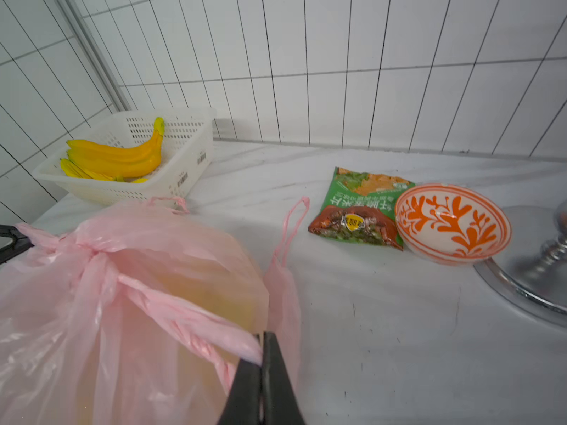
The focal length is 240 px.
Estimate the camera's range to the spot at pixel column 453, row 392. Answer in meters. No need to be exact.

The camera is 0.24 meters from the spot at pixel column 453, row 392.

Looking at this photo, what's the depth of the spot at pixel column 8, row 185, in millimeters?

Maybe 499 millimeters.

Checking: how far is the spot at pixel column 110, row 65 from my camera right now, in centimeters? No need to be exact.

The camera is 64 centimeters from the spot at pixel column 110, row 65.

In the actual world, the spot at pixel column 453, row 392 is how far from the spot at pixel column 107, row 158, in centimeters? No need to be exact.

The distance is about 68 centimeters.

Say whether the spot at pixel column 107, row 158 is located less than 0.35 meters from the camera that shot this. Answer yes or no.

No.

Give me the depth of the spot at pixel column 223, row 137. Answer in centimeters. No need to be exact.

It's 68 centimeters away.

